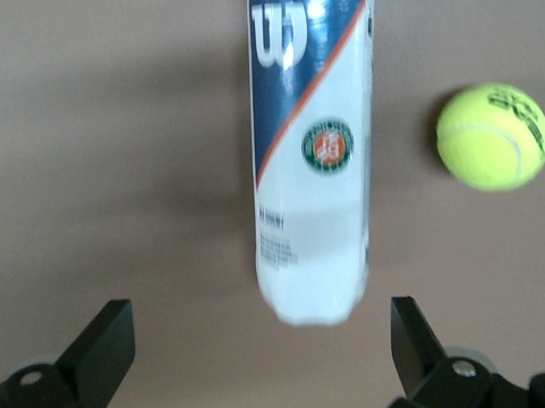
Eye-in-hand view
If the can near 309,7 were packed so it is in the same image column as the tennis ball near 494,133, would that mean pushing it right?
yes

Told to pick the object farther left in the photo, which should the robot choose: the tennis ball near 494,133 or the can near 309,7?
the can

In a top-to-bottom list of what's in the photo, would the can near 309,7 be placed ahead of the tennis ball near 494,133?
yes

